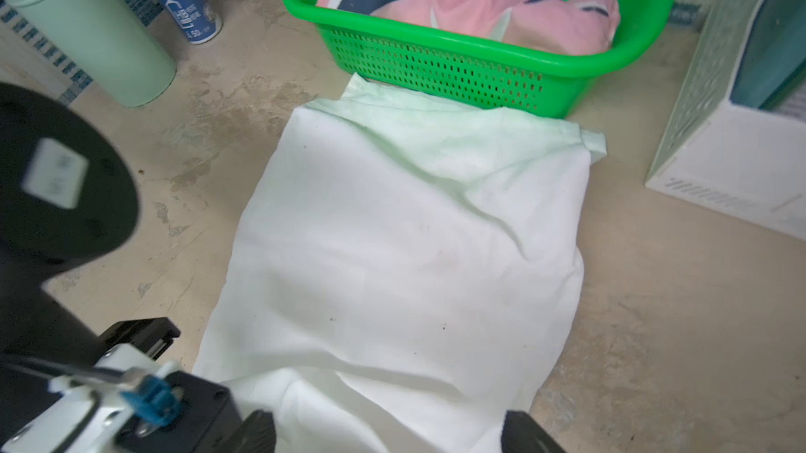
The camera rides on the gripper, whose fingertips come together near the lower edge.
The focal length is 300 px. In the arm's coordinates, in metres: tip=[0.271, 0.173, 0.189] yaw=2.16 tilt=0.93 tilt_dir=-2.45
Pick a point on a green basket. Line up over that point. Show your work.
Green basket: pixel (475, 71)
Spot straight below the gripper: (418, 426)
Error right in the picture ≈ 0.070 m
Error up in the picture ≈ 0.291 m
Picture right, in the arm's axes = (cos(yaw), sin(yaw)) = (cos(2.16), sin(2.16)) = (-0.556, 0.831)
Picture up, in the arm's axes = (-sin(yaw), cos(yaw)) = (-0.831, -0.556)
Move = error right × picture right + error up × picture up = 0.070 × (-0.556, 0.831) + 0.291 × (-0.831, -0.556) = (-0.281, -0.104) m
New position = tip + move = (0.271, 0.173) + (-0.281, -0.104) = (-0.010, 0.069) m
Length of the move = √((-0.281)² + (-0.104)²) = 0.300 m
Lined up to begin with (within 0.02 m)? 0.300 ≥ 0.02, so no
